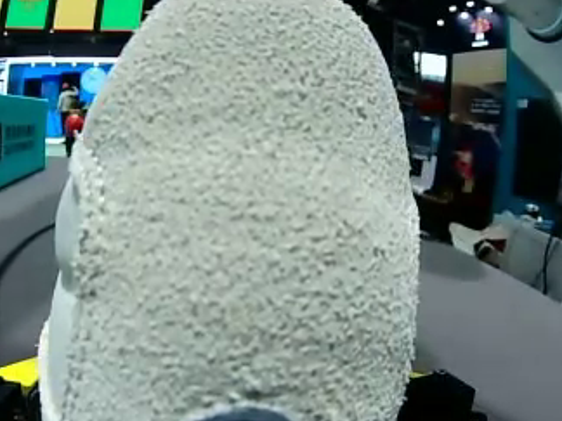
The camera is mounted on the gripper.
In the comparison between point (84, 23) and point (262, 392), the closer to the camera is point (262, 392).
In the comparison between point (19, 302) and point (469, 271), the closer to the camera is point (19, 302).
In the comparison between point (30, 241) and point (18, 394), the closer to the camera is point (18, 394).
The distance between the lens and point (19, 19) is 396.4cm.
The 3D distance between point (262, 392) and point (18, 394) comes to 5.4cm.
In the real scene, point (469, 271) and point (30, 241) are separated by 43.3cm, point to point.
